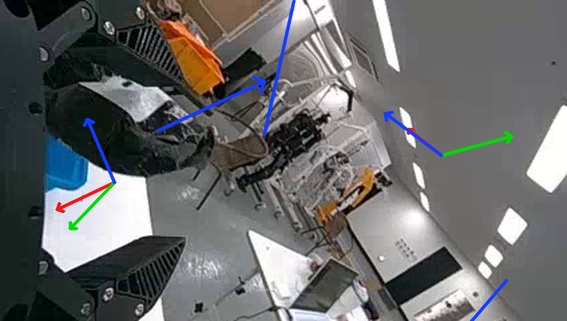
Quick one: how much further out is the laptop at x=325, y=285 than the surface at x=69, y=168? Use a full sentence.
The front-to-back separation from the surface at x=69, y=168 back to the laptop at x=325, y=285 is 0.69 m.

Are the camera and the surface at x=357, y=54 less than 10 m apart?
yes

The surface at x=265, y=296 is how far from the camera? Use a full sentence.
The surface at x=265, y=296 has a depth from the camera of 2.53 m.

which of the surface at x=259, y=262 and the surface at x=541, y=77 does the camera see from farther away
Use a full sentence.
From the camera's viewpoint, the farther of the surface at x=259, y=262 and the surface at x=541, y=77 is the surface at x=541, y=77.

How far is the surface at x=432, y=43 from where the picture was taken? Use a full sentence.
The estimated depth of the surface at x=432, y=43 from the camera is 3.22 m.

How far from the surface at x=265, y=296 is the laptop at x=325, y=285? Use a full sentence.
The laptop at x=325, y=285 and the surface at x=265, y=296 are 1.63 m apart.

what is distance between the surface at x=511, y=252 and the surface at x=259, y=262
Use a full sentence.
Measured in 3D, the distance from the surface at x=511, y=252 to the surface at x=259, y=262 is 5.80 m.

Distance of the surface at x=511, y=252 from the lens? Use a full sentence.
Relative to the camera, the surface at x=511, y=252 sits at a depth of 5.05 m.

